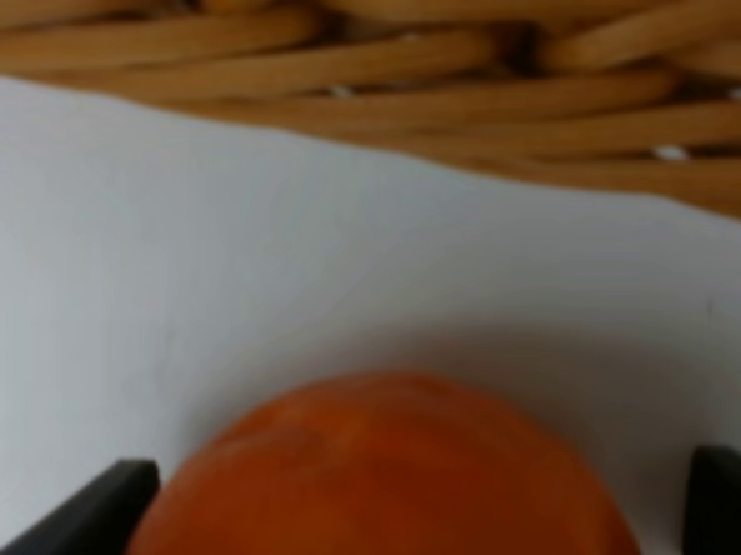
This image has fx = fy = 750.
What depth does the camera see the orange at (386, 493) at? -> 3.6 in
Operator question: how far should I jog the arm left/right and up/down to center on the orange at (386, 493)? -> left 0.2 in / up 0.7 in
